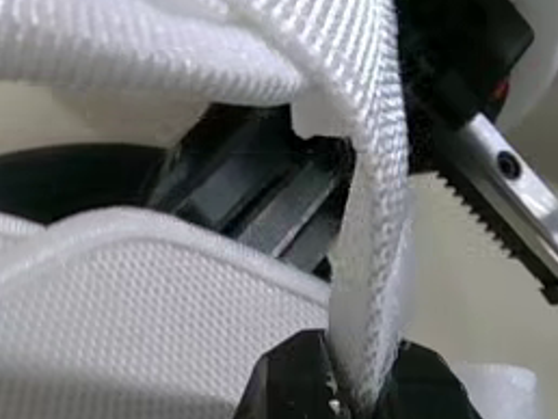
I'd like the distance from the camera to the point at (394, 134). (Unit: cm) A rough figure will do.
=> ~8 cm.
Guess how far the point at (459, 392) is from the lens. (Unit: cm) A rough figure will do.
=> ~7 cm.
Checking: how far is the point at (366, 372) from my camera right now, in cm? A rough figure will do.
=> ~8 cm.
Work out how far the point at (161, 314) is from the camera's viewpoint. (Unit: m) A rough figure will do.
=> ~0.12 m.
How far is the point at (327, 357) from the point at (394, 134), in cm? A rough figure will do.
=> ~2 cm.
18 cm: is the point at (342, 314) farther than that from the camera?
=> No.
